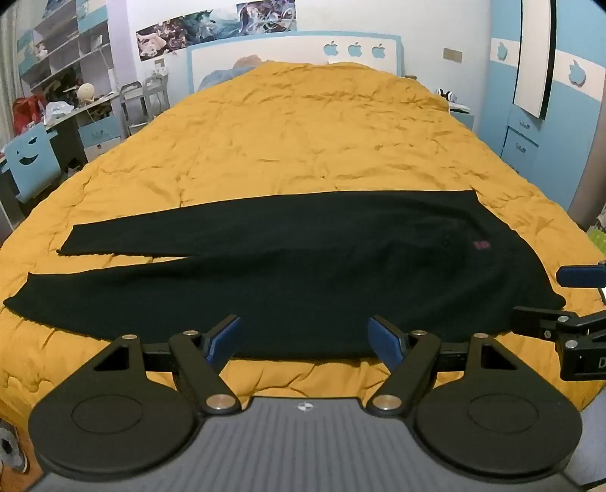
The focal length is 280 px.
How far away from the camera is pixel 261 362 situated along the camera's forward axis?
24.6cm

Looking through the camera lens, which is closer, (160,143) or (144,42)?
(160,143)

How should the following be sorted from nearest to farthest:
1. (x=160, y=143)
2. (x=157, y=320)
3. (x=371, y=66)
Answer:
(x=157, y=320)
(x=160, y=143)
(x=371, y=66)

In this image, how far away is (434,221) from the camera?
42.5 cm

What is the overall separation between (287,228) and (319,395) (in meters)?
0.29

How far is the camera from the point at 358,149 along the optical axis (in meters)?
0.73

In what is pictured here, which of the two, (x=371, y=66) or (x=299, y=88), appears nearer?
(x=299, y=88)

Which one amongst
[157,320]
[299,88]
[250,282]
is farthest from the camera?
[299,88]

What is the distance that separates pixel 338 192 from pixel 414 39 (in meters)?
1.86

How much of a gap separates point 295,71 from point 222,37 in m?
0.74

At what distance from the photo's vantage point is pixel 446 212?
1.543 feet

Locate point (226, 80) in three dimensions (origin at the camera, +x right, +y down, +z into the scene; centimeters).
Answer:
(-42.2, -95.6, 132.3)

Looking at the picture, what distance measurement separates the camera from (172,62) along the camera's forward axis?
159.3cm

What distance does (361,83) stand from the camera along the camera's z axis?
1.29 metres

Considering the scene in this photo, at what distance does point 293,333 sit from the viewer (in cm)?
27.8

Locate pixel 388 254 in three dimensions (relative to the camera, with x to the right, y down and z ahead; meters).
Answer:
(0.116, 0.004, 0.370)

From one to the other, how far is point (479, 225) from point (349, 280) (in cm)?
29.2

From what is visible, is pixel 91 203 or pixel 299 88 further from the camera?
pixel 299 88

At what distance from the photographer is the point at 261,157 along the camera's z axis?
714 mm

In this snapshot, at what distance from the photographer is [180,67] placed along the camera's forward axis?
64.31 inches

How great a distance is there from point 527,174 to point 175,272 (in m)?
2.05

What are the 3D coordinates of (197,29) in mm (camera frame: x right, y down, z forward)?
(-757, -1600, 1448)

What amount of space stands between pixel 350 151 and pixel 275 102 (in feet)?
2.32
